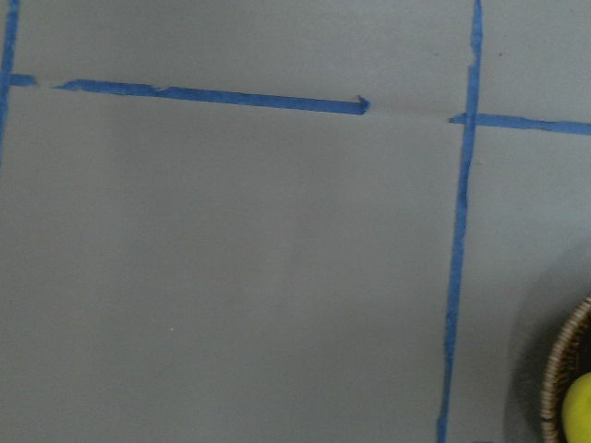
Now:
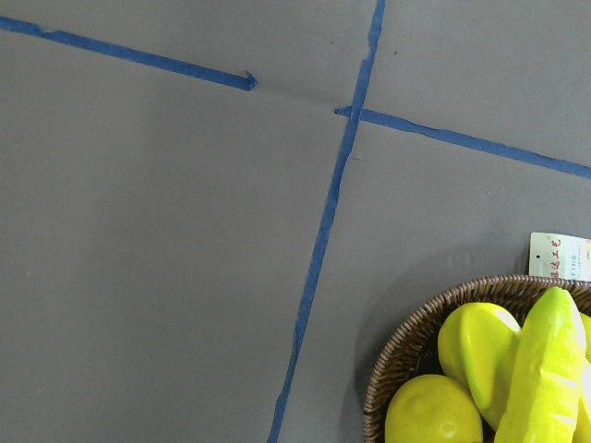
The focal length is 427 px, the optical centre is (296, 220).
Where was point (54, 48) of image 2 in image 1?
[170, 104]
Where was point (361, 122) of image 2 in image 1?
[478, 127]
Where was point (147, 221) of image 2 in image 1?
[282, 258]
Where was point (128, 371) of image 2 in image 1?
[284, 410]
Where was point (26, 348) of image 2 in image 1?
[180, 402]
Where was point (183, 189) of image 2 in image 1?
[312, 221]
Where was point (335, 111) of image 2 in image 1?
[450, 120]
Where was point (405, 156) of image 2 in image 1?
[527, 154]
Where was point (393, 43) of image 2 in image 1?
[497, 45]
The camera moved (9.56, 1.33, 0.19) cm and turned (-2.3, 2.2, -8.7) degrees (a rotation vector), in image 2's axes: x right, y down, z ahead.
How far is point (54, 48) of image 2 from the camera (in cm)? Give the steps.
In image 1: (170, 104)
Lens distortion: small
Corrected for the turn = (170, 104) rotated by (2.3, -2.2, 8.7) degrees = (171, 64)
Disparity in x = 171 - 54 = 117 px
Pixels from centre = 171 - 296 = -125 px
Depth = (focal length · move right - pixels from centre · move ahead) / disparity = (427 · 9.56 - (-125) · 0.19) / 117 = (4082.12 - (-23.75)) / 117 = 4105.87 / 117 = 35.1 cm
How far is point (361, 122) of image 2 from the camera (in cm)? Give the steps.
In image 1: (478, 127)
Lens distortion: small
Corrected for the turn = (478, 127) rotated by (2.3, -2.2, 8.7) degrees = (473, 138)
Disparity in x = 473 - 361 = 112 px
Pixels from centre = 473 - 296 = 177 px
Depth = (focal length · move right - pixels from centre · move ahead) / disparity = (427 · 9.56 - 177 · 0.19) / 112 = (4082.12 - 33.63) / 112 = 4048.49 / 112 = 36.1 cm
